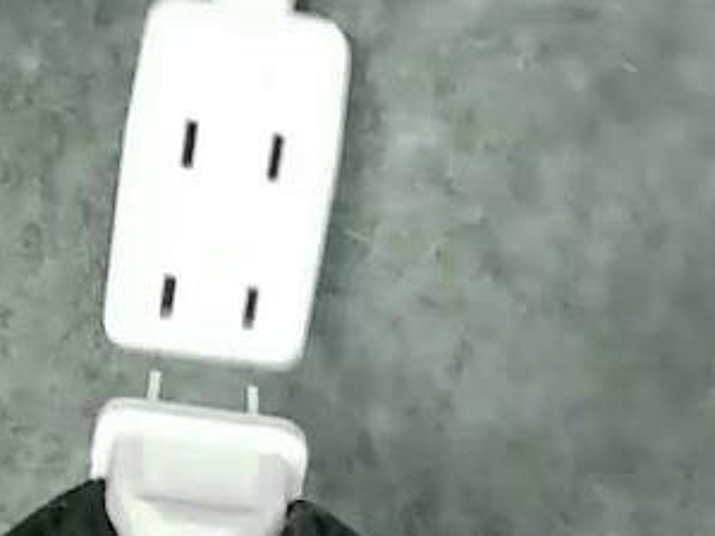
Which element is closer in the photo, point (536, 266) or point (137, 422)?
point (137, 422)

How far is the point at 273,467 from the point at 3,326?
0.225 ft

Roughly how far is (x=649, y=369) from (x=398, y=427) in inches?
1.70

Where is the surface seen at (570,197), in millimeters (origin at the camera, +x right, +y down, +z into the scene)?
(33, -11, 175)

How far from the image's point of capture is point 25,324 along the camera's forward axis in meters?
0.173

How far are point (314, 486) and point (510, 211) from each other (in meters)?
0.058

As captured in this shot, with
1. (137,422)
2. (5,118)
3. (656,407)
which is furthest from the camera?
(656,407)

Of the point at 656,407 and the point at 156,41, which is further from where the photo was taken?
the point at 656,407

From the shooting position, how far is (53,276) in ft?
0.561

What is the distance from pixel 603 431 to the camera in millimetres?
190

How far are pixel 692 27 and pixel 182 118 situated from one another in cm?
7.7

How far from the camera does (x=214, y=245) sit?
0.494ft

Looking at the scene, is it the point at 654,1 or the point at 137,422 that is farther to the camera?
the point at 654,1

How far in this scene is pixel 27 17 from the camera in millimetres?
158

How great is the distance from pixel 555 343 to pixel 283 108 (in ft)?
0.217

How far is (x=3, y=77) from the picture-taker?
16.0 cm

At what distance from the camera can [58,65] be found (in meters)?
0.161

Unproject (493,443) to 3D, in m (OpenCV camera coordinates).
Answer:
(0.024, 0.031, 0.189)

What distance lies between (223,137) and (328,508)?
0.248 feet

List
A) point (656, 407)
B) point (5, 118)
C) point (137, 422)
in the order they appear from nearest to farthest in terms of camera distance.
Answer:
point (137, 422)
point (5, 118)
point (656, 407)

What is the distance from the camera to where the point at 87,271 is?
0.171 metres

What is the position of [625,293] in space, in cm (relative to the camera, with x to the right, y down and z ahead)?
(4.4, 0.4, 18.2)

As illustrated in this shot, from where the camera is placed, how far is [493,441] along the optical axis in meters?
0.189
